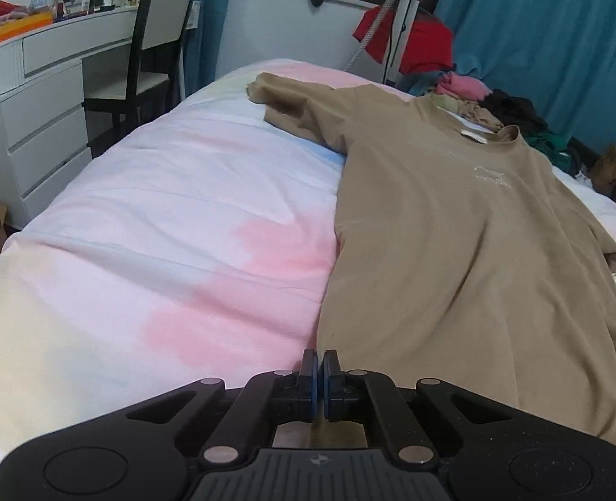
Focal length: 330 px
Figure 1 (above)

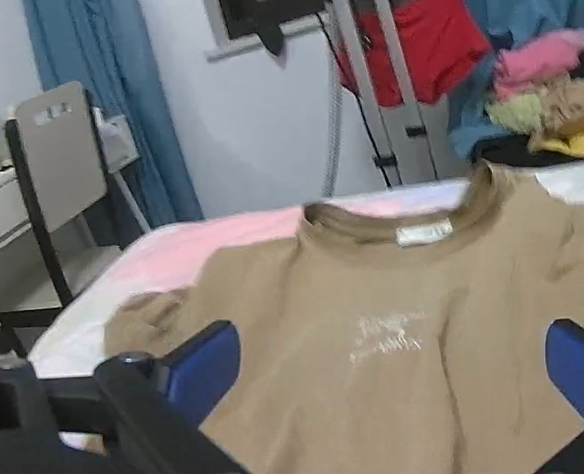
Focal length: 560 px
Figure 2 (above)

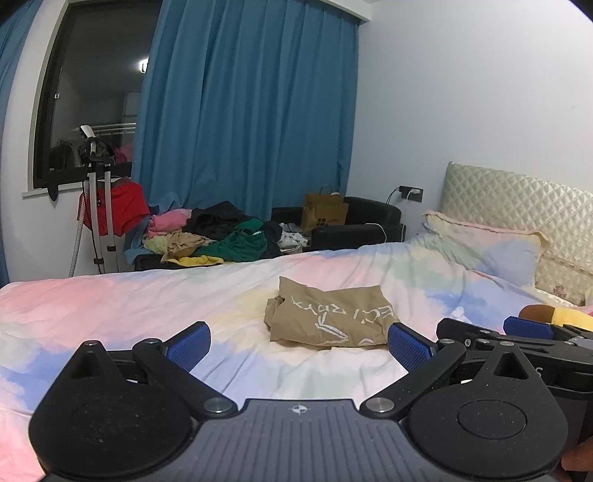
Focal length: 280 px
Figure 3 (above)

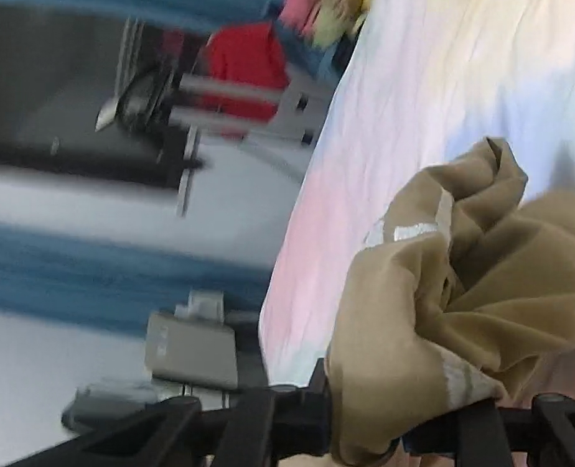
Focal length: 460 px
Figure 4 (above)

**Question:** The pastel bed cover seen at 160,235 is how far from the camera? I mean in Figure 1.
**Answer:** ~9.0 inches.

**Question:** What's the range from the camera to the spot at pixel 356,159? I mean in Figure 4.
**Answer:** ~24.2 inches.

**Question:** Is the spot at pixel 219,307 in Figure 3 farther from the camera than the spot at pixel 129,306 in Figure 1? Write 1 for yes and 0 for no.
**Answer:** 1

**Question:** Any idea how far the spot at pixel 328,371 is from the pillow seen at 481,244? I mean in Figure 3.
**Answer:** ~38.6 inches.

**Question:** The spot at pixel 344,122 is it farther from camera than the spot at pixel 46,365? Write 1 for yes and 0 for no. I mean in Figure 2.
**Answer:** 1

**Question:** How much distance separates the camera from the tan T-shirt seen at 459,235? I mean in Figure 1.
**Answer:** ~11.3 inches.

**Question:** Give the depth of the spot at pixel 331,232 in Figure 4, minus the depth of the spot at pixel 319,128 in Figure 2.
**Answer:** -45.1 inches.

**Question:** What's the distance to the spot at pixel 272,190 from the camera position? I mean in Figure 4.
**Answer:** ~79.6 inches.

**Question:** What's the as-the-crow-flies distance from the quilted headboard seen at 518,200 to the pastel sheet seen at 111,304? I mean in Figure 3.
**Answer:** ~59.4 inches.

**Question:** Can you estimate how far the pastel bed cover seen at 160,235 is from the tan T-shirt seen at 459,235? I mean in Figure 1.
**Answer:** ~10.1 inches.

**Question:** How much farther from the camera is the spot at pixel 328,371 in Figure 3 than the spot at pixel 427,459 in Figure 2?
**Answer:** 3.8 inches.

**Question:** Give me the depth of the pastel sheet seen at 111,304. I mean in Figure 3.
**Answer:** ~18.6 inches.

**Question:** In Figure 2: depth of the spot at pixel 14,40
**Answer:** ~74.3 inches.

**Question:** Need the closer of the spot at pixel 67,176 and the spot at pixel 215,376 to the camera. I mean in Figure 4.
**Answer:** The spot at pixel 215,376.

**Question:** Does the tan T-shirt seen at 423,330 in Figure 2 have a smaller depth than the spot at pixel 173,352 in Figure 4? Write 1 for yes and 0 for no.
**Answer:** 1

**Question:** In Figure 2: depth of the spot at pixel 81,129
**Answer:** ~60.6 inches.

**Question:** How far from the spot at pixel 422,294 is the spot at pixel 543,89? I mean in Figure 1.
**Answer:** ~69.3 inches.

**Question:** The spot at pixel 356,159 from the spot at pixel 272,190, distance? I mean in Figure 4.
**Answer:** ~55.8 inches.

